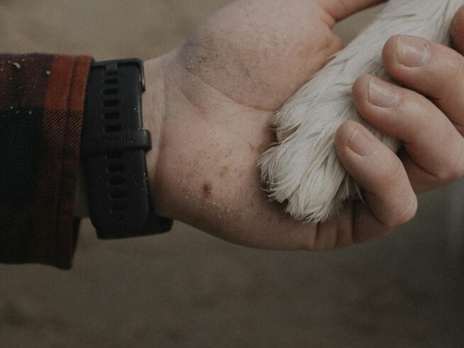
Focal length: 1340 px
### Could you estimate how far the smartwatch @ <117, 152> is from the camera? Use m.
0.521 m.

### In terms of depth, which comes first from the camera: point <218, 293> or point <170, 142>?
Point <170, 142>.

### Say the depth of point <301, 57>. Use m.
0.556 m.

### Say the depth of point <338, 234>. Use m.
0.536 m.

